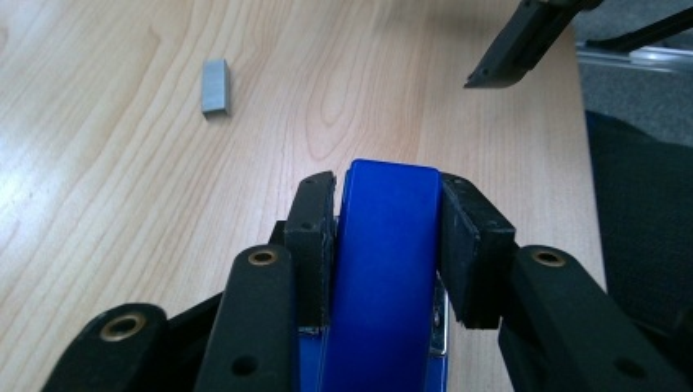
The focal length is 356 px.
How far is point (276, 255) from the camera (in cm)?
7.2
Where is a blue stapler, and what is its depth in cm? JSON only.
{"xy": [384, 270], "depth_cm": 8.5}
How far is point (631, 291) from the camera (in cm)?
18.6
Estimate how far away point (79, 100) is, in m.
0.197
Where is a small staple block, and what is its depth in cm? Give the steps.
Position in the image: (213, 85)
Endpoints: (201, 87), (229, 87)
Span in pixels = 229 - 201 = 28 px
Physical span ≈ 1.4 cm
Depth = focal length * physical span / span in pixels = 356 * 1.4 / 28 = 17.8 cm
